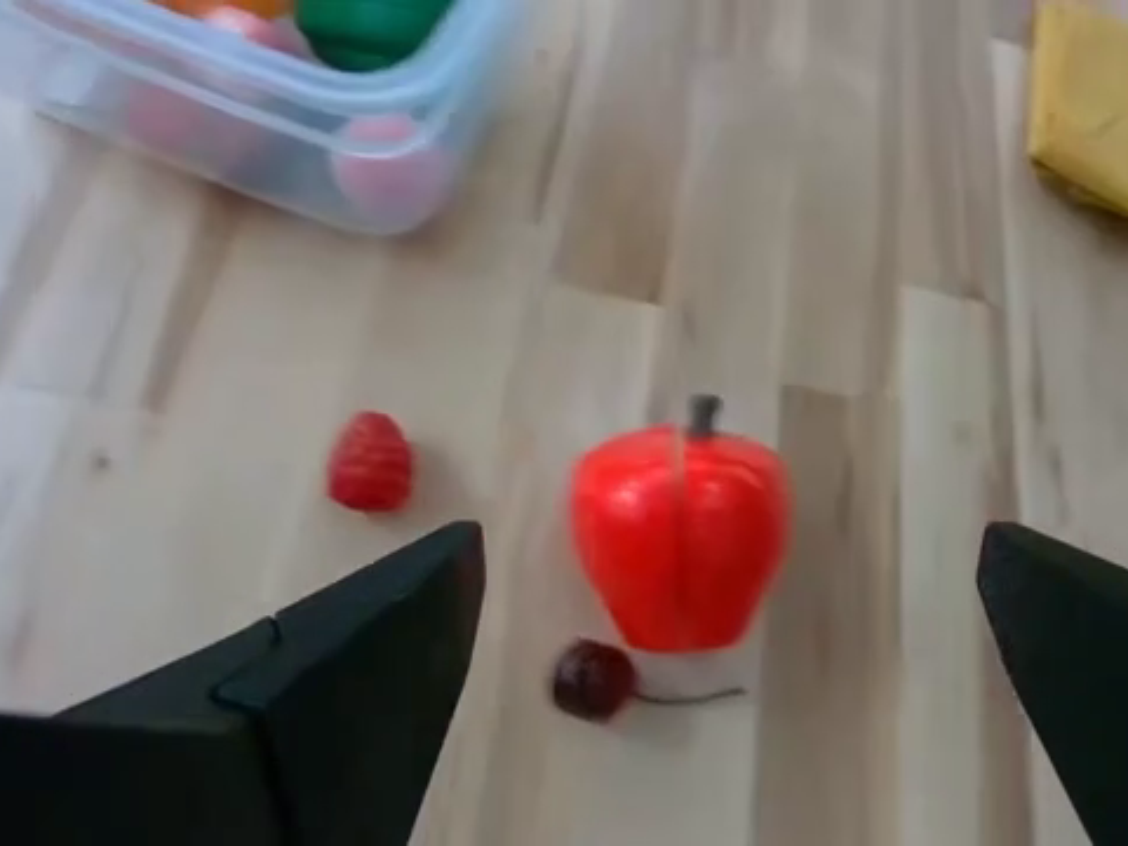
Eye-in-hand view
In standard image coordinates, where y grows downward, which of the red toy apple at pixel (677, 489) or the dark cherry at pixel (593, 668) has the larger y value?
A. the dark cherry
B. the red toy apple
A.
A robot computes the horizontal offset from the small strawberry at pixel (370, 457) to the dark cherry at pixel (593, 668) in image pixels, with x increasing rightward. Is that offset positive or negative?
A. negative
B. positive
B.
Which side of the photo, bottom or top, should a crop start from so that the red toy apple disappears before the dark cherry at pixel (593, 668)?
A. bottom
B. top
B.
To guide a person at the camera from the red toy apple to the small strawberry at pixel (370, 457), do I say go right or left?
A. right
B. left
B.
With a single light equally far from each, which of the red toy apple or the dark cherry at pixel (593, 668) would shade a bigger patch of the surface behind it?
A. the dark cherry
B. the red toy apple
B.
